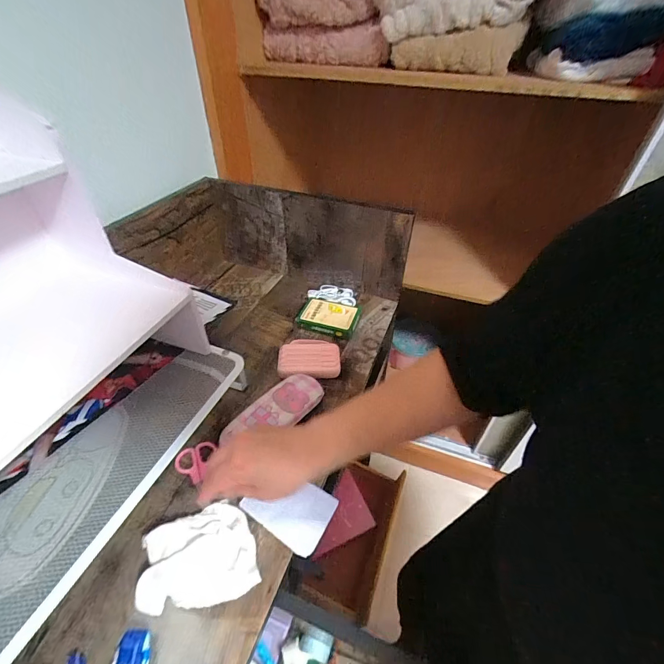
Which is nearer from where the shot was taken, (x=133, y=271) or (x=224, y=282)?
(x=133, y=271)

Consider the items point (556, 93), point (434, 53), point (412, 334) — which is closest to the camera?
point (556, 93)

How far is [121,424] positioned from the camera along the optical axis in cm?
45.9

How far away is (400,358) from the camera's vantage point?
1.431 metres

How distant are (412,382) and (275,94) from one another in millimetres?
817

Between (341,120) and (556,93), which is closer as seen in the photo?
(556,93)

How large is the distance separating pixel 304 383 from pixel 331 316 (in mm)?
173

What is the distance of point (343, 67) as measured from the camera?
79.6cm

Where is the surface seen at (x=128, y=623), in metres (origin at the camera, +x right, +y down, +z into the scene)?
(-0.195, 0.279, 0.329)

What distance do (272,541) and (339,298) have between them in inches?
17.91

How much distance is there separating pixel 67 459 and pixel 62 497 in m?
0.044

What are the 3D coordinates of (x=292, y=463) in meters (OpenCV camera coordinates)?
(-0.038, 0.126, 0.327)

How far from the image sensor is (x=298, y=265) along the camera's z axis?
76.0 cm

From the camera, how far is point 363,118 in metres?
0.864

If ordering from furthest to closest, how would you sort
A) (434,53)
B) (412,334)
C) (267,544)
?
(412,334) → (434,53) → (267,544)

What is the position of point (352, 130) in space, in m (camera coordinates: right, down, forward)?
(0.054, -0.530, 0.905)

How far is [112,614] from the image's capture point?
0.334 metres

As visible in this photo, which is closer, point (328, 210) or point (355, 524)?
point (328, 210)

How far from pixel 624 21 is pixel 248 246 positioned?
2.404ft

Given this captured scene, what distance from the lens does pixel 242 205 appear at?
0.721 meters

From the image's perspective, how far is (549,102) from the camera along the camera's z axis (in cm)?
57.7

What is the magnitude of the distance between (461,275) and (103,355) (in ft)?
2.954

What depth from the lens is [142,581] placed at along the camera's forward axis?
1.098ft
